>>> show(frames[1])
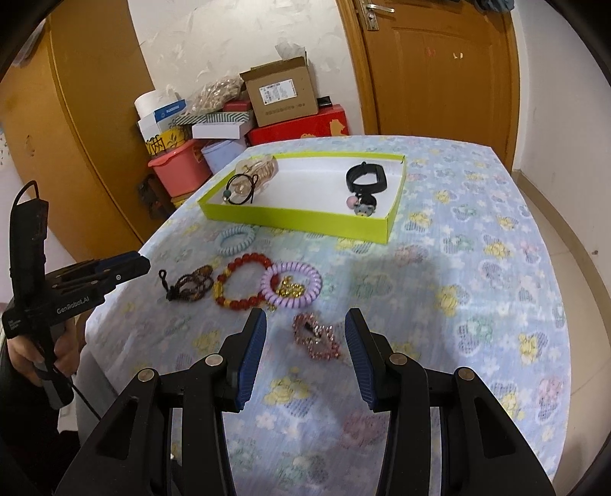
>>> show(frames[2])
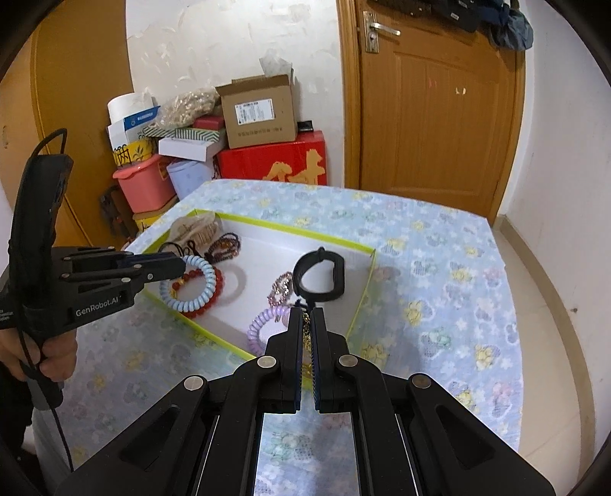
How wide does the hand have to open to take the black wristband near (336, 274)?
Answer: approx. 0.056 metres
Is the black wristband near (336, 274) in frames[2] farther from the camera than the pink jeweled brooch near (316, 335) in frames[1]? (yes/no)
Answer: yes
